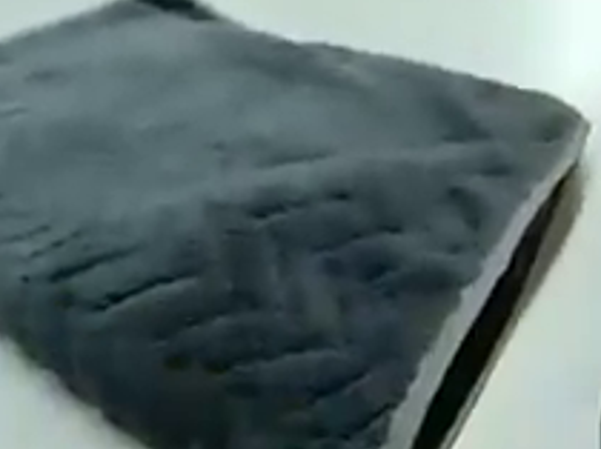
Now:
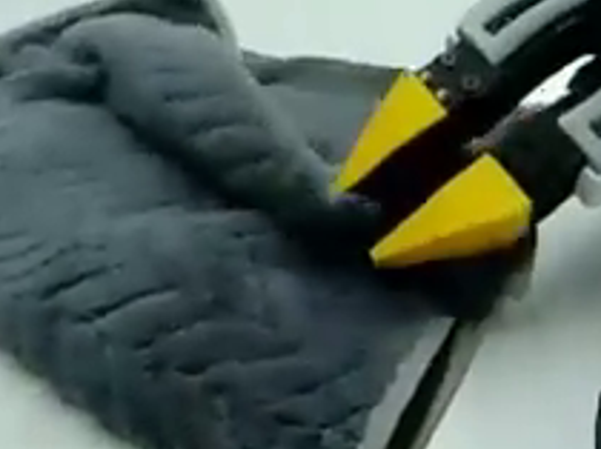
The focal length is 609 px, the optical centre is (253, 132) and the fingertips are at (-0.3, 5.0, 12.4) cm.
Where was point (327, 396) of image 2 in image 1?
[352, 397]
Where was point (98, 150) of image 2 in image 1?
[113, 131]
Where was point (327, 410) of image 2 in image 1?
[352, 412]
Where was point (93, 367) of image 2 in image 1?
[104, 357]
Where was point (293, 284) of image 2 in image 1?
[318, 273]
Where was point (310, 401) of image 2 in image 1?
[335, 403]
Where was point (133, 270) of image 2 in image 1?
[149, 255]
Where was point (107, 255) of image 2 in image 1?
[121, 239]
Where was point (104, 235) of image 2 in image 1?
[118, 219]
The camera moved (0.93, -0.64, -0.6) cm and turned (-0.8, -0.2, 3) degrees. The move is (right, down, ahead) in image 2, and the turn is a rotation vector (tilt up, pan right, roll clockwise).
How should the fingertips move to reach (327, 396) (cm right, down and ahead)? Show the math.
In image 1: (352, 397)
Lens distortion: too large to triangulate
Depth ≈ 14.9 cm
Right of the camera ≈ 1.9 cm
Down from the camera ≈ 7.0 cm
From the fingertips = (right, down, depth) - fingertips = (1.9, 7.0, 14.9) - (-0.3, 5.0, 12.4) = (2.2, 2.0, 2.5) cm
Between the fingers? no
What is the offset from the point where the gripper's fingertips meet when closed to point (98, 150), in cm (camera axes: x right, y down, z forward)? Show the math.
In image 1: (113, 131)
Lens distortion: too large to triangulate
Depth ≈ 27.2 cm
Right of the camera ≈ -7.1 cm
Down from the camera ≈ 0.8 cm
From the fingertips = (right, down, depth) - fingertips = (-7.1, 0.8, 27.2) - (-0.3, 5.0, 12.4) = (-6.8, -4.2, 14.8) cm
Between the fingers? no
